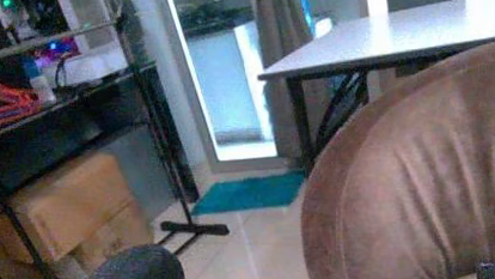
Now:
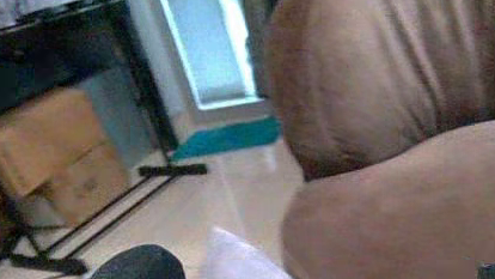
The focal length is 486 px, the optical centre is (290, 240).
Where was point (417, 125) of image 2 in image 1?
[430, 276]
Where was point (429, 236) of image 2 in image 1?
out of view
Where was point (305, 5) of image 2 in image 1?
[336, 184]
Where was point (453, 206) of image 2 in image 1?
out of view
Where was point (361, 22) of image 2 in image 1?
[385, 199]
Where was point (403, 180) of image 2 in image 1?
out of view
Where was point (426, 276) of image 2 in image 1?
out of view
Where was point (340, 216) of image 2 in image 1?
out of view
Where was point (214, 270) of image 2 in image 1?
out of view
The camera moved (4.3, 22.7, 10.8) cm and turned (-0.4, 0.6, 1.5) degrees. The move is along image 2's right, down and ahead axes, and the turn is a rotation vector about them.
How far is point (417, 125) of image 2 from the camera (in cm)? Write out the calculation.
Match in image 1: (430, 276)
Lens distortion: small
With the camera's turn undone = (430, 276) rotated by (0.4, -0.6, -1.5) degrees = (425, 269)
Disparity in y = 269 - 125 = 144 px
Pixels from centre = 269 - 240 = 29 px
Depth = (focal length * move down - pixels from centre * move ahead) / disparity = (486 * 22.7 - 29 * 10.8) / 144 = (11032.2 - 313.2) / 144 = 10719 / 144 = 74.4 cm
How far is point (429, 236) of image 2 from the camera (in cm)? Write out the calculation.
Match in image 1: out of view, so can't triangulate
Depth by eye: about 48.5 cm
